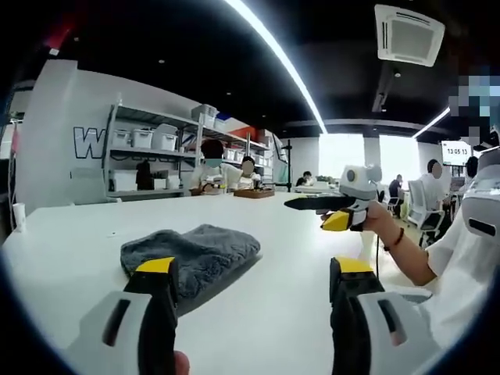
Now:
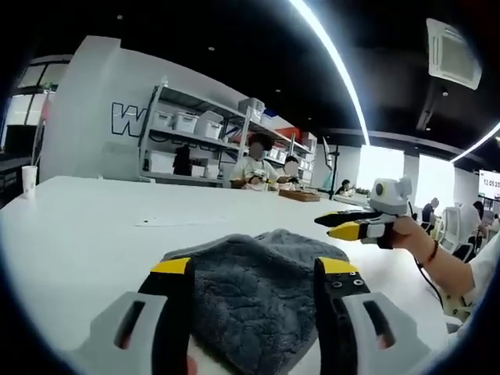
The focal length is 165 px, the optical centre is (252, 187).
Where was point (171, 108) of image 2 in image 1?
[128, 126]
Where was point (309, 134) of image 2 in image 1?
[265, 131]
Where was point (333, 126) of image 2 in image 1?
[288, 120]
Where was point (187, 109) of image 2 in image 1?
[144, 124]
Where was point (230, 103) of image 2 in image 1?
[183, 112]
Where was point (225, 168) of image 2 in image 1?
[184, 177]
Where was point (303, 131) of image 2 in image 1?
[259, 129]
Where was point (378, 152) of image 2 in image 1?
[337, 139]
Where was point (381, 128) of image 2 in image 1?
[337, 116]
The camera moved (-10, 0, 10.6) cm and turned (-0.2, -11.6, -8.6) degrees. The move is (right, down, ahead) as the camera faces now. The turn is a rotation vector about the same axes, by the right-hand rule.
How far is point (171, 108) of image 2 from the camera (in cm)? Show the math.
Match in image 1: (128, 126)
Lens distortion: too large to triangulate
Depth ≈ 216.1 cm
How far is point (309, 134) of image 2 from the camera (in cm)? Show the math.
Match in image 1: (265, 131)
Lens distortion: small
Corrected for the turn = (265, 131) rotated by (0.2, 11.6, 8.6) degrees = (308, 133)
Shift in x = 308 - 309 = -1 px, too small to triangulate
Depth ≈ 493.1 cm
